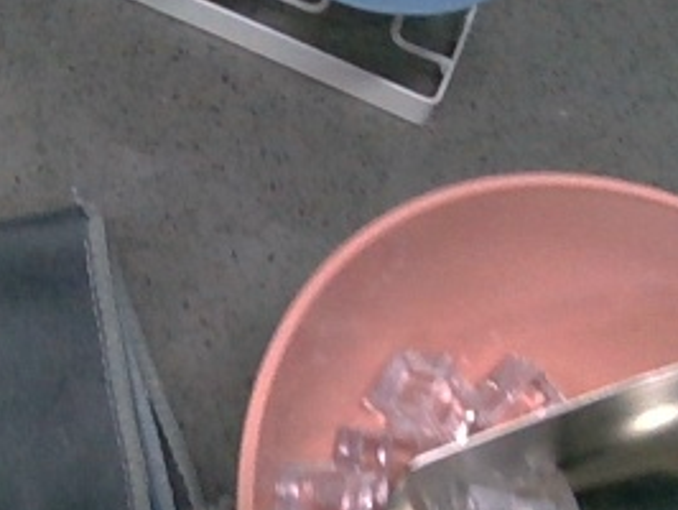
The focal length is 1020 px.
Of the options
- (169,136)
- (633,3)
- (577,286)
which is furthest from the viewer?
(633,3)

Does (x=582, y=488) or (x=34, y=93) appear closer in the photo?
(x=582, y=488)

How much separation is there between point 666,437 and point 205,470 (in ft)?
0.428

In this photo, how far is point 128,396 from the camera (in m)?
0.301

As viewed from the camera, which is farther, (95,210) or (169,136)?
(169,136)

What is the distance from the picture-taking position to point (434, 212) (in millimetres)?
260

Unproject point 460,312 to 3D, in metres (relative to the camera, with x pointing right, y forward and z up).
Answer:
(0.035, 0.304, -0.017)

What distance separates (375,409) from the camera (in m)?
0.298

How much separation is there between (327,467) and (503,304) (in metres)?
0.077

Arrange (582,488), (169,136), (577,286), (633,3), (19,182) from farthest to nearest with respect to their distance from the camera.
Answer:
1. (633,3)
2. (169,136)
3. (19,182)
4. (577,286)
5. (582,488)

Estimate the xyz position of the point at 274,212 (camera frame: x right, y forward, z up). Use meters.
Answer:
(-0.024, 0.372, 0.015)

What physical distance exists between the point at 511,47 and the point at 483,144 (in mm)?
63

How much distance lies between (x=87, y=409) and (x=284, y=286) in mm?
87

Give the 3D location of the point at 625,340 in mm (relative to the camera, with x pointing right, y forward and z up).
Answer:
(86, 317, -26)

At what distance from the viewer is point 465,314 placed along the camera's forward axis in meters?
0.306

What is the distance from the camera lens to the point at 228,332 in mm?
336

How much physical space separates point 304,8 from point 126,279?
0.496 ft

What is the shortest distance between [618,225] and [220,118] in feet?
0.541

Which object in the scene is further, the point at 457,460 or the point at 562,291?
the point at 562,291

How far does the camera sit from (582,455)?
26.6 centimetres

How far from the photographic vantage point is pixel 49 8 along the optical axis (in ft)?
1.315

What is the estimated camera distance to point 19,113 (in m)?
0.367

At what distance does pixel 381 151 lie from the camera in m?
0.404
